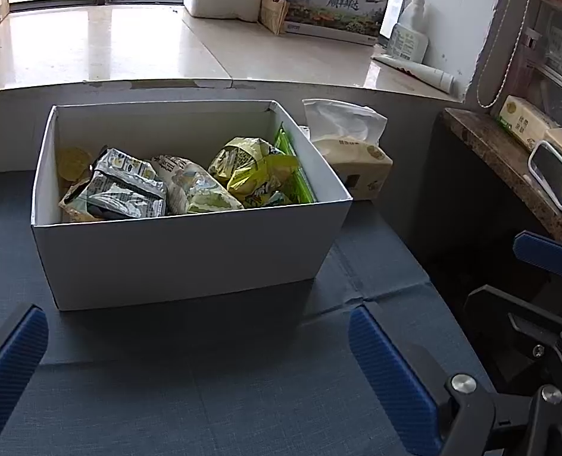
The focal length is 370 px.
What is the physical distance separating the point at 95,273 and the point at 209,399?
5.93 inches

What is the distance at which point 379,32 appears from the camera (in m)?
0.86

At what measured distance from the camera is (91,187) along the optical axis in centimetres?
30.7

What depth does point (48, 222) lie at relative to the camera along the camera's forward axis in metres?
0.28

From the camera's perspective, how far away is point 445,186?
0.92m

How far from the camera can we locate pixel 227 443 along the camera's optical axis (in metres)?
0.27

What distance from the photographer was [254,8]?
0.75m

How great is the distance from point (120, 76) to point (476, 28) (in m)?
0.73

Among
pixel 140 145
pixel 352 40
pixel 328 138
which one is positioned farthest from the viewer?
pixel 352 40

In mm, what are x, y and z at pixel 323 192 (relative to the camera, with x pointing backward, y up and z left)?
(-392, 37, -46)

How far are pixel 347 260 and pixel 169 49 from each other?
0.43m

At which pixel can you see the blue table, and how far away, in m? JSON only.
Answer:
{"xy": [208, 442], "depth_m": 0.266}

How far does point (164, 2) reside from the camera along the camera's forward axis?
80.0 centimetres

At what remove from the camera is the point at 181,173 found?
393mm

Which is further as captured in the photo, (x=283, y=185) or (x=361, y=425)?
(x=283, y=185)

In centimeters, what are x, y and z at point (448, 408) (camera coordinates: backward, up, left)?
(-7.0, -4.1, -4.0)

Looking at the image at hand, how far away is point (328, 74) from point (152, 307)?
0.48 metres

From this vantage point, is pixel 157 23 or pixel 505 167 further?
pixel 157 23
